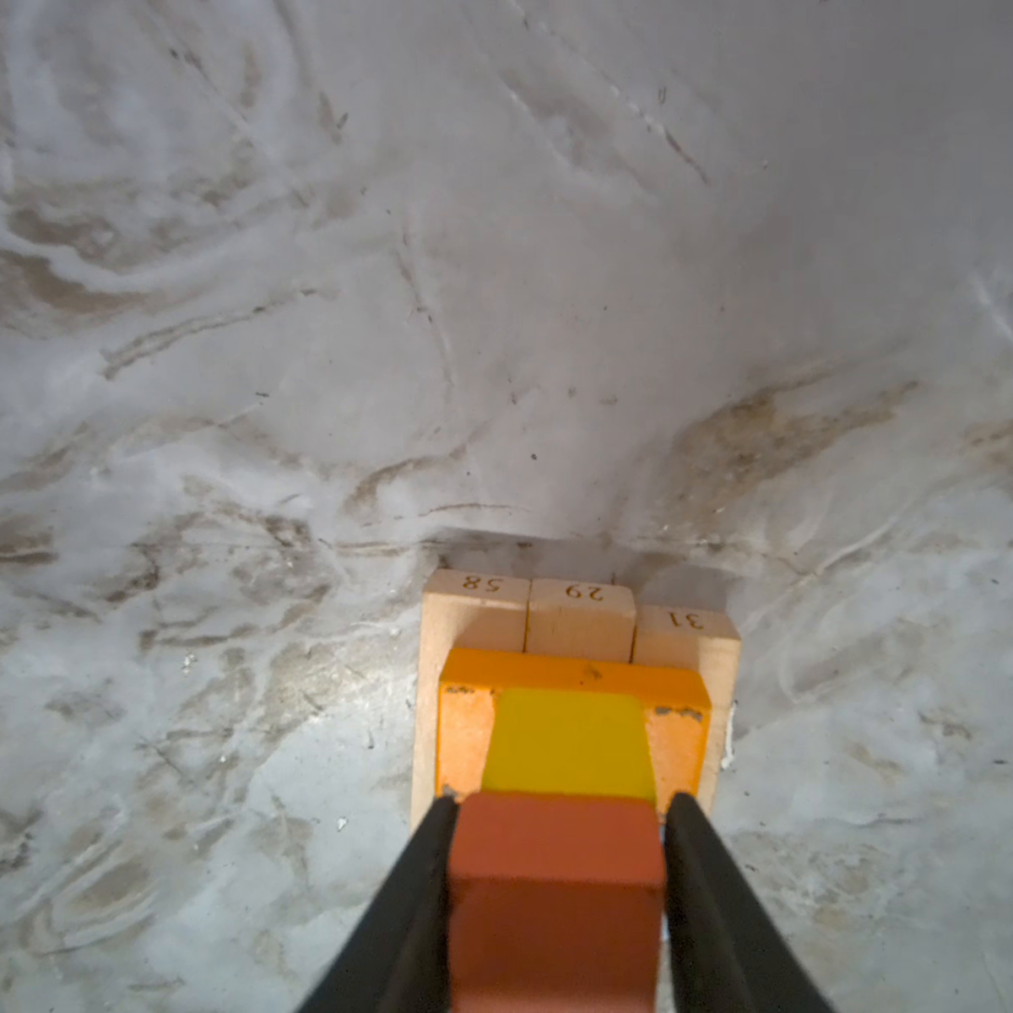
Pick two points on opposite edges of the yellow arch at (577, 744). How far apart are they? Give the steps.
True size ~ 2.8 cm
Endpoints: (491, 738), (648, 749)
Size in the image = sqrt((648 - 491)**2 + (749 - 738)**2) = 157 px
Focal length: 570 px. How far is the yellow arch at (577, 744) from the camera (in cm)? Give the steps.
Depth = focal length * true size / size in the image = 570 * 2.8 / 157 = 10.2 cm
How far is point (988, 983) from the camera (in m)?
0.173
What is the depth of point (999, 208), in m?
0.121
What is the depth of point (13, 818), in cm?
16.3
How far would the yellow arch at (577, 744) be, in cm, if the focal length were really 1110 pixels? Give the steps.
Depth = focal length * true size / size in the image = 1110 * 2.8 / 157 = 19.8 cm
